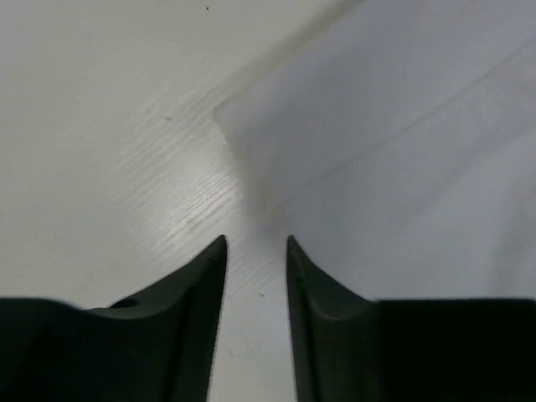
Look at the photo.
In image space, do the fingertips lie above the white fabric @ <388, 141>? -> No.
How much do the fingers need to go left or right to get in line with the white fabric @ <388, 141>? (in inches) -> 3.0in right.
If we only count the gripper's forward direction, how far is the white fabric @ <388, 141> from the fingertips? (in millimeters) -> 69mm.
